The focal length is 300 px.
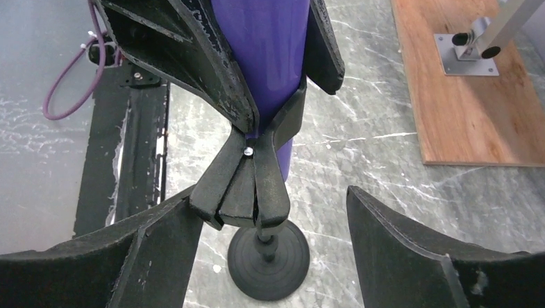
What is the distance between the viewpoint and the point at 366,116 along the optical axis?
50.5cm

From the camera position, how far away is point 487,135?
46.9 centimetres

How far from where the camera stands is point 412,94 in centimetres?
51.0

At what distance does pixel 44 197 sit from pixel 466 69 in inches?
28.41

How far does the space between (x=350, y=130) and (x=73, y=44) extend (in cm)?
53.7

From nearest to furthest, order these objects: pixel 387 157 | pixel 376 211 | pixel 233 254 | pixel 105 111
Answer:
1. pixel 376 211
2. pixel 233 254
3. pixel 387 157
4. pixel 105 111

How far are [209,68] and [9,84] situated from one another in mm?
610

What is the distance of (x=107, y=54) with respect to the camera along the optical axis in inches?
22.01

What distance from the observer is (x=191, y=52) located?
12.5cm

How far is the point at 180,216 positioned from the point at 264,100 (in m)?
0.056

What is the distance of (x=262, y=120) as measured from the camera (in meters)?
0.134

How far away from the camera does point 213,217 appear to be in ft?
0.395

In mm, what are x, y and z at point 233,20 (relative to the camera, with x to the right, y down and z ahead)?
(-13, -44, 100)

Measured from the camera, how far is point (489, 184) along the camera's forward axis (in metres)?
0.448

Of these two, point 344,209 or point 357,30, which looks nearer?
point 344,209

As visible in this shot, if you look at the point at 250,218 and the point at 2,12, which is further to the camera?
the point at 2,12

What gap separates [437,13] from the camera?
0.591 metres

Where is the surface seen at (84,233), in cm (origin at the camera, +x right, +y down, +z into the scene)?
(-26.0, 11.0, 42.5)

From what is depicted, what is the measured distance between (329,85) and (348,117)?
1.266 feet

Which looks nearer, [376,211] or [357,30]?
[376,211]

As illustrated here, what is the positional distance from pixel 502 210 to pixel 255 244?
0.370 metres

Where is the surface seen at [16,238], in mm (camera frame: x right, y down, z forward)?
(-351, 116, 425)

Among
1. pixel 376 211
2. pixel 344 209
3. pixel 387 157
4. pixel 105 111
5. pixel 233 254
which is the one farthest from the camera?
pixel 105 111
